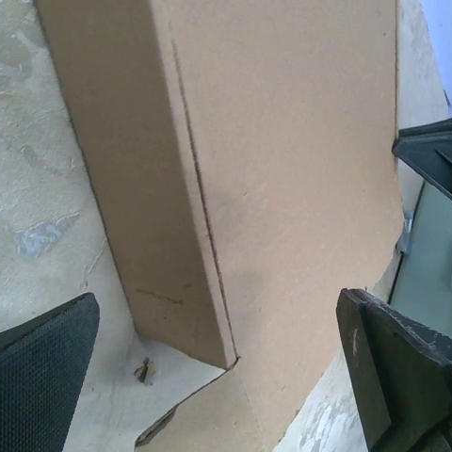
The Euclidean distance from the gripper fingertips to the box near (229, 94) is 76 millimeters.
